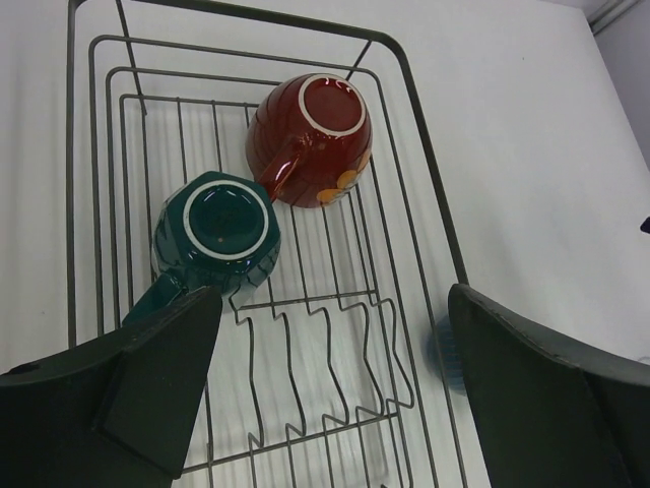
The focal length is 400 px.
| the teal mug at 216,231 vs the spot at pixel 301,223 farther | the spot at pixel 301,223 |
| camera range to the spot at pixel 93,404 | 7cm |
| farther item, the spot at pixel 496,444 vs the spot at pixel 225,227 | the spot at pixel 225,227 |
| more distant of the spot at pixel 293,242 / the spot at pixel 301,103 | the spot at pixel 293,242 |
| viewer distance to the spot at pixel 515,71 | 58cm |
